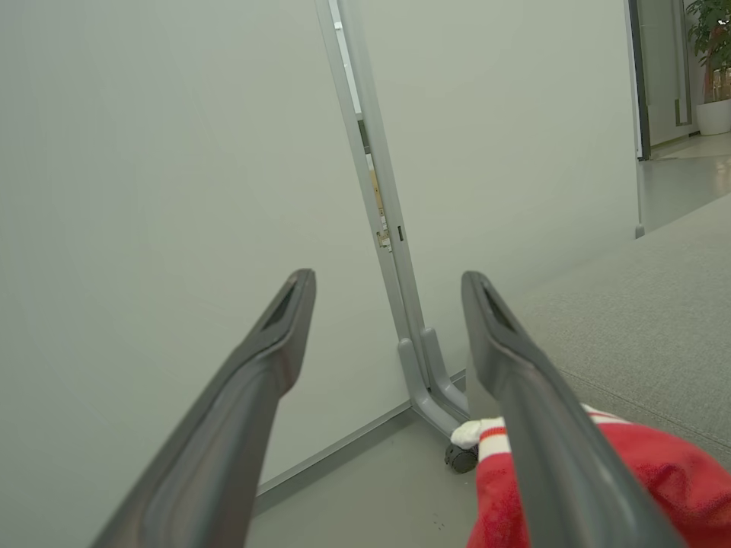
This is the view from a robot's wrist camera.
Let me know the depth of the spot at (392, 257).
(A) 84.4 cm (B) 55.4 cm
Answer: (A) 84.4 cm
What is the depth value of the spot at (209, 266)?
(A) 16.5 cm (B) 26.4 cm (C) 42.2 cm (D) 67.6 cm
Answer: (D) 67.6 cm
Say the depth of the spot at (608, 36).
(A) 219.7 cm (B) 151.6 cm (C) 72.2 cm (D) 104.6 cm
Answer: (D) 104.6 cm
Checking: how far is the spot at (674, 177) from my camera right now?
(A) 427.5 cm (B) 293.0 cm
Answer: (B) 293.0 cm
Estimate the true distance between the spot at (89, 241) and the spot at (392, 257).
(A) 56.1 cm (B) 78.8 cm
Answer: (A) 56.1 cm
